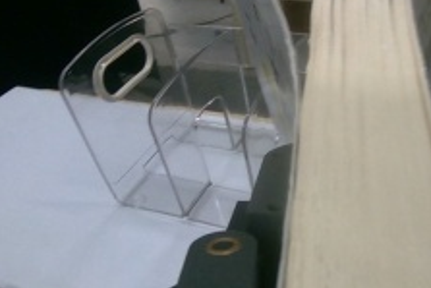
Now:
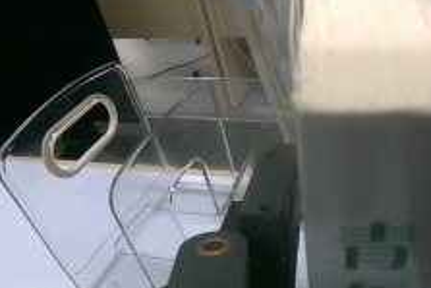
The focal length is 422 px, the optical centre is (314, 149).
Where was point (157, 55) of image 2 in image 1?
[182, 9]
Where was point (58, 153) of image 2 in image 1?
[105, 82]
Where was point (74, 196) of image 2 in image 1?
[115, 118]
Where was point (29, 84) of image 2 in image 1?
[60, 29]
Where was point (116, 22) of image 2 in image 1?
out of view
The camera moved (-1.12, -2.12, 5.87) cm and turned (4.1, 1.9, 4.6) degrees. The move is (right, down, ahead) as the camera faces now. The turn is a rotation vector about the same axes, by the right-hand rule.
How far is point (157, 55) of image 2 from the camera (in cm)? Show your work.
Same point in image 1: (182, 9)
Lens distortion: small
Without the rotation = (182, 9) rotated by (-4.1, -1.9, -4.6) degrees = (160, 52)
Disparity in x = 160 - 157 = 3 px, too small to triangulate
Depth: about 237.8 cm
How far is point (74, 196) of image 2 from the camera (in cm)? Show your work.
Same point in image 1: (115, 118)
Lens distortion: small
Without the rotation = (115, 118) rotated by (-4.1, -1.9, -4.6) degrees = (97, 165)
Disparity in y = 165 - 196 = -31 px
Pixels from centre = 165 - 149 = 16 px
Depth = (focal length * move down - pixels from centre * move ahead) / disparity = (422 * (-2.12) - 16 * 5.87) / (-31) = (-894.64 - 93.92) / (-31) = -988.56 / (-31) = 31.9 cm
